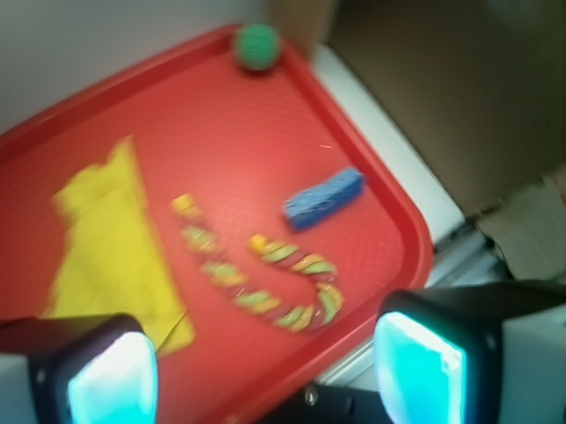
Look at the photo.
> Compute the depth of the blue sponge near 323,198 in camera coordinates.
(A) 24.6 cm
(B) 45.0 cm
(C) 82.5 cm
A
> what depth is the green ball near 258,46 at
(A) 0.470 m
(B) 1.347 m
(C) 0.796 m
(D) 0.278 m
D
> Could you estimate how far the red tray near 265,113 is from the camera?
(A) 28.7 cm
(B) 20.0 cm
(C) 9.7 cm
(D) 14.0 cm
A
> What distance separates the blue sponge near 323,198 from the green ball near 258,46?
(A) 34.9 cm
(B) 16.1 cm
B
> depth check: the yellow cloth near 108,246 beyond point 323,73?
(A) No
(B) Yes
A
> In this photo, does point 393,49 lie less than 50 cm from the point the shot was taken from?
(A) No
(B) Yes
B
